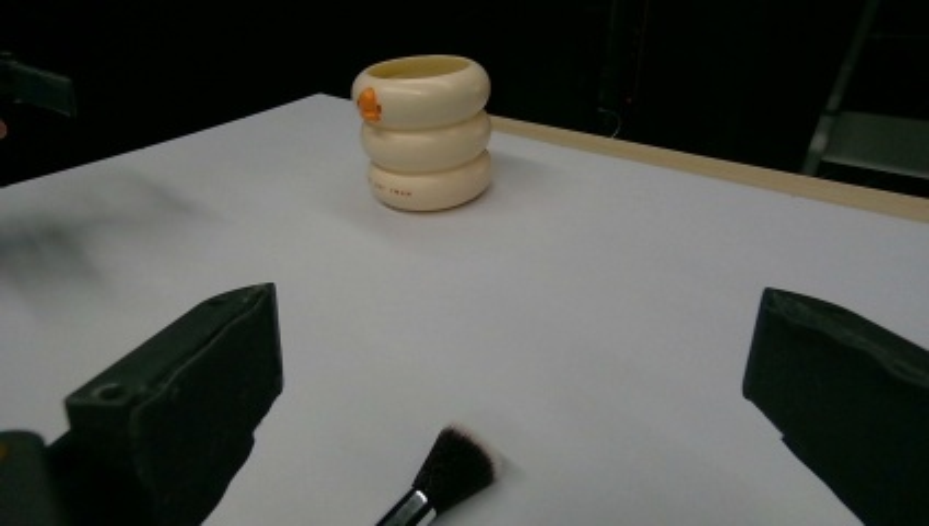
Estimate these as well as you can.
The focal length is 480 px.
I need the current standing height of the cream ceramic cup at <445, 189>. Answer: It's 2.8 centimeters tall.
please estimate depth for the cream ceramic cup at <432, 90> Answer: Roughly 31.8 centimeters.
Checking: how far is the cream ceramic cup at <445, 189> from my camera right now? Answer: 35.8 centimeters, roughly.
